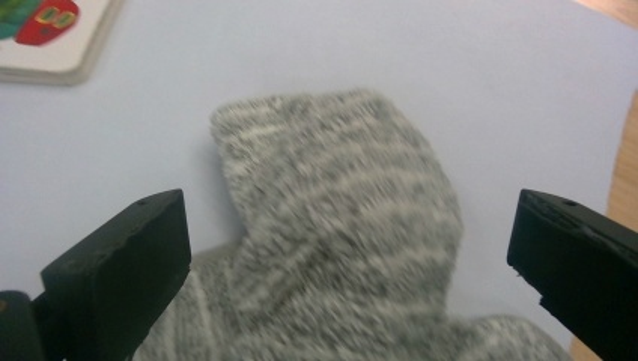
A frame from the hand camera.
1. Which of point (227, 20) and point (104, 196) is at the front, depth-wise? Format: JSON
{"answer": "point (104, 196)"}
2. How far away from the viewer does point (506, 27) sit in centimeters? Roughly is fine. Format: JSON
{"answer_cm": 25}
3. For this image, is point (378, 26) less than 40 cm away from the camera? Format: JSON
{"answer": true}
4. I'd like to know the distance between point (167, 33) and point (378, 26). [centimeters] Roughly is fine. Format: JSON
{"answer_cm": 15}
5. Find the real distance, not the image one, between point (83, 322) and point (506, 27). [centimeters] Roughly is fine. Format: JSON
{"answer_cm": 31}
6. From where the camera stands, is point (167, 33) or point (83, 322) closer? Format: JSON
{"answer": "point (83, 322)"}
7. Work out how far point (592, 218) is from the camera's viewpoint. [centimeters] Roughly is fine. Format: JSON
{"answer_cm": 7}
